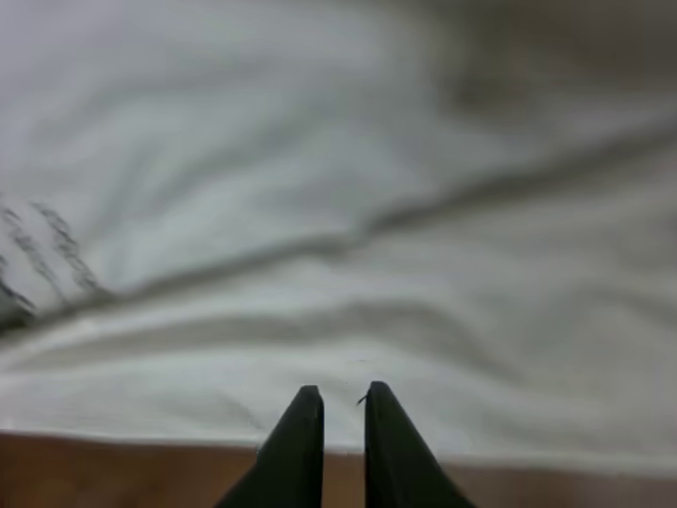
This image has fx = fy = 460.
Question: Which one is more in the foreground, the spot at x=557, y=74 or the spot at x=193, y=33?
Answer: spot at x=557, y=74

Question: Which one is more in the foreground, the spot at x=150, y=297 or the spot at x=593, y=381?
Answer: spot at x=593, y=381

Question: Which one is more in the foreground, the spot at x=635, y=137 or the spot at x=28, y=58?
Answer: spot at x=635, y=137

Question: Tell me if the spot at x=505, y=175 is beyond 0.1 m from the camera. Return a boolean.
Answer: true

